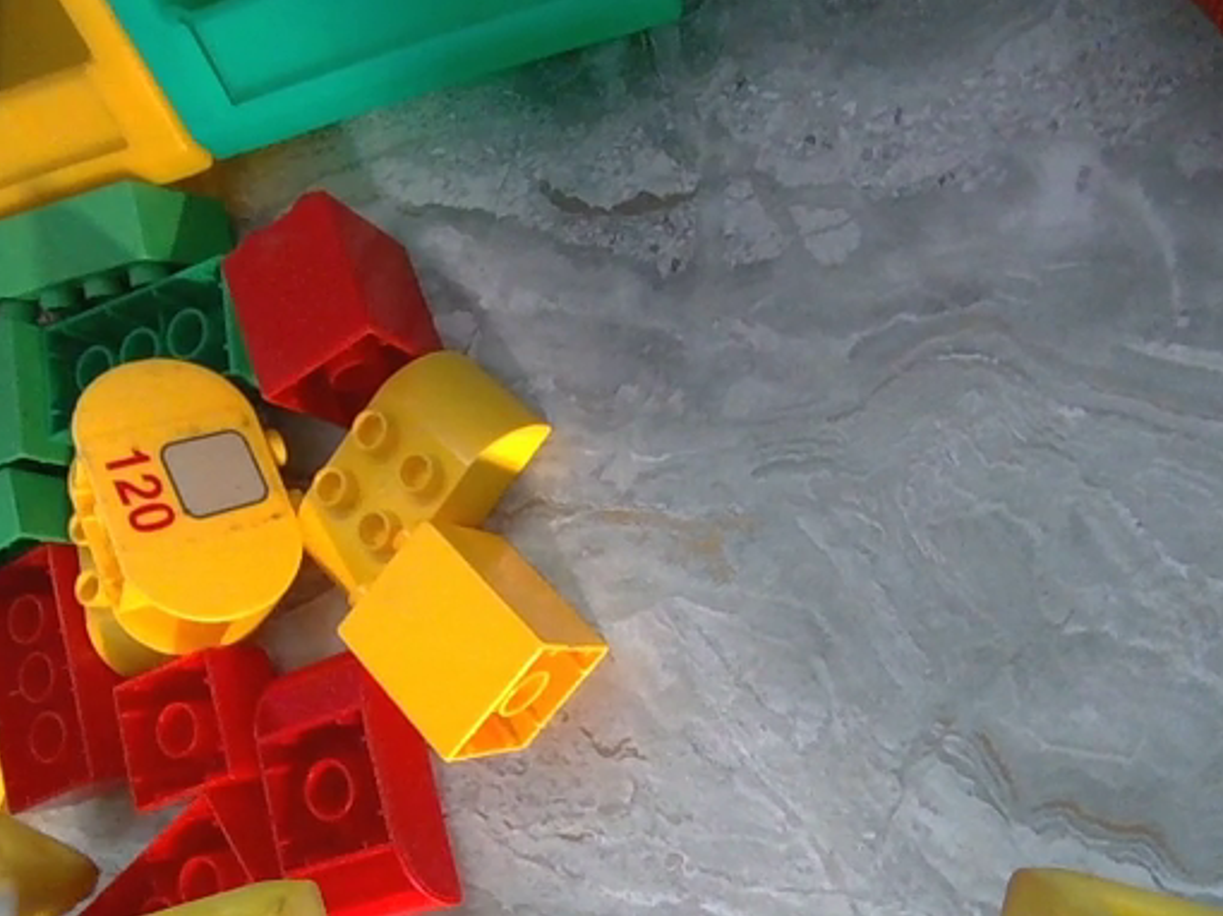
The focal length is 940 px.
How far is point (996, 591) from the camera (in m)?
0.180
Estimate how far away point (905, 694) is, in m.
0.184
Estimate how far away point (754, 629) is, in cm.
19.6
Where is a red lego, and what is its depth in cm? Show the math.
Pixel: (329, 303)
Edges: (258, 233), (384, 381)
Size in the image = sqrt((384 - 258)^2 + (381 - 233)^2) = 194 px
Actual size: about 4.3 cm
Distance = focal length * actual size / size in the image = 940 * 4.3 / 194 = 20.8 cm
